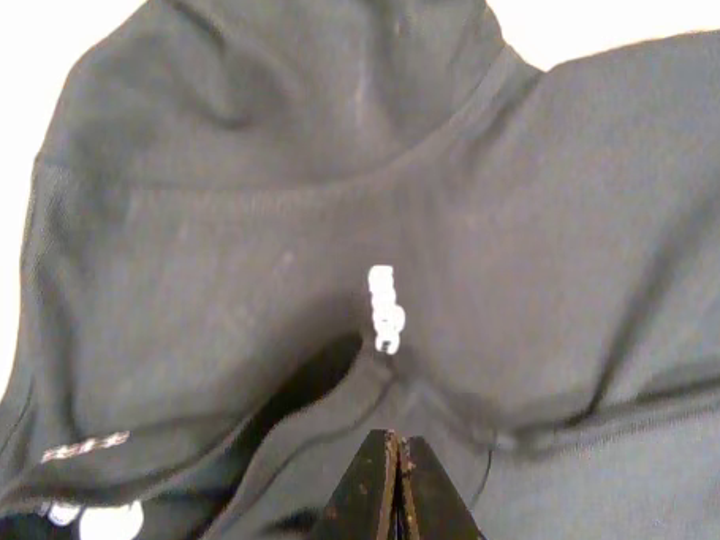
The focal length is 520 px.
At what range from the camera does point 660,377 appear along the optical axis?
194 mm

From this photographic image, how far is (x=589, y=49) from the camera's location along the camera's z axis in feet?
0.67

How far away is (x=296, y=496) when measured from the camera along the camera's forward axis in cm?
19.0

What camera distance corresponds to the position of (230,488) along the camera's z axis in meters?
0.20

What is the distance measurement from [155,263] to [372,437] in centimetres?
14.7

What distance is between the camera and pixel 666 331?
196mm

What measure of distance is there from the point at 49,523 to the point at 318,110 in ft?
0.59

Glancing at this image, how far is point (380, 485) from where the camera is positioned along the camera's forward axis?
0.07 metres

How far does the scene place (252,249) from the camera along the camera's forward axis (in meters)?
0.21

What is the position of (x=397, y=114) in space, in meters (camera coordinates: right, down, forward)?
(0.016, -0.062, 0.207)

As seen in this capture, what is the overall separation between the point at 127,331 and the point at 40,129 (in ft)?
0.29

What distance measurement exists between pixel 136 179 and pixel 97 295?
4.7 cm

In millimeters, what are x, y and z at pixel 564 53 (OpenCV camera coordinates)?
(84, -89, 205)

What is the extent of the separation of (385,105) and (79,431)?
0.17 metres

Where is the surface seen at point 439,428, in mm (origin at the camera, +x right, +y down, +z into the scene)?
(30, 60, 192)

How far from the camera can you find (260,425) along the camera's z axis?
7.76 inches

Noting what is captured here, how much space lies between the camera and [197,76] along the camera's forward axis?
206mm

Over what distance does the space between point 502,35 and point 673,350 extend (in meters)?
0.14
